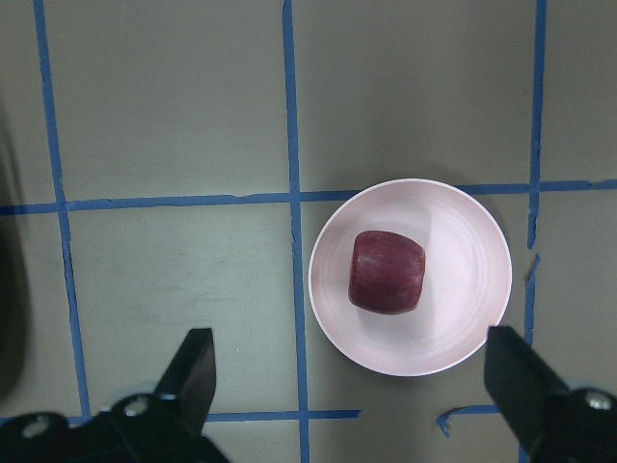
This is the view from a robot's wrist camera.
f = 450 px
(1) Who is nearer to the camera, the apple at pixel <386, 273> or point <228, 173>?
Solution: The apple at pixel <386, 273> is closer to the camera.
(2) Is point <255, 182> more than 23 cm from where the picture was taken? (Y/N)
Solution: Y
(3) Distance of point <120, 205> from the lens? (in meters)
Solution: Its depth is about 0.463 m.
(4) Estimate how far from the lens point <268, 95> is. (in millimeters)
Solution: Somewhere near 444 mm.
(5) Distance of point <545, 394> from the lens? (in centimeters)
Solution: Depth: 10.7 cm.
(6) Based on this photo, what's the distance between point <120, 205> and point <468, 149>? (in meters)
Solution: roughly 0.356 m
